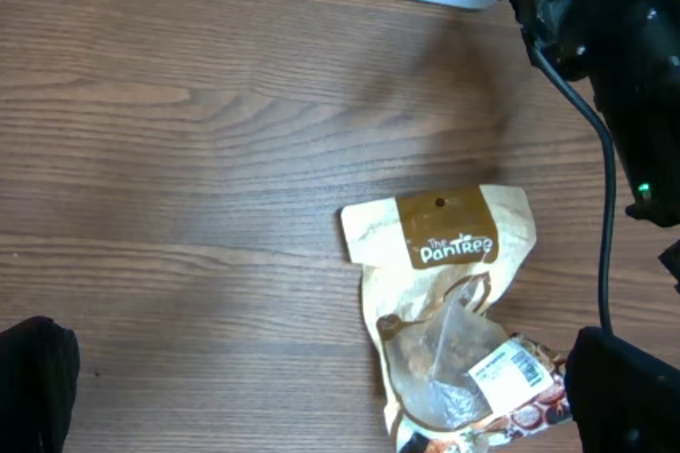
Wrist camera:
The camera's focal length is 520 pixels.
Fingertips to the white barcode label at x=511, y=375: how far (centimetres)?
32.7 centimetres
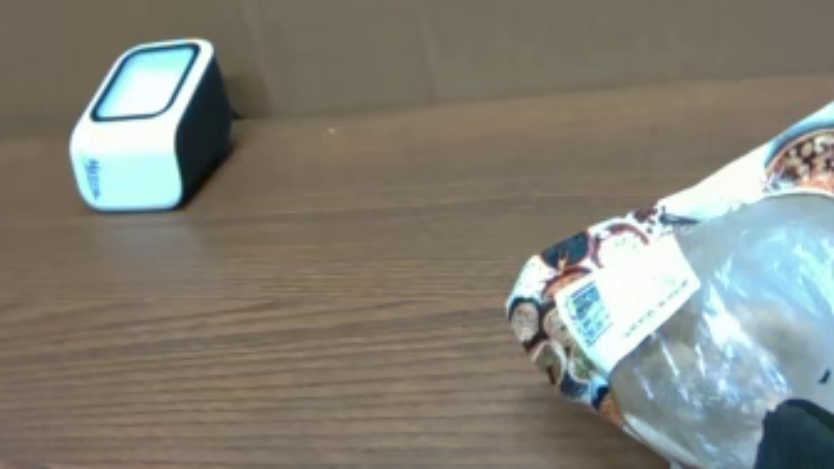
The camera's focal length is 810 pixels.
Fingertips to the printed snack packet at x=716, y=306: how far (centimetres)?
19.0 centimetres
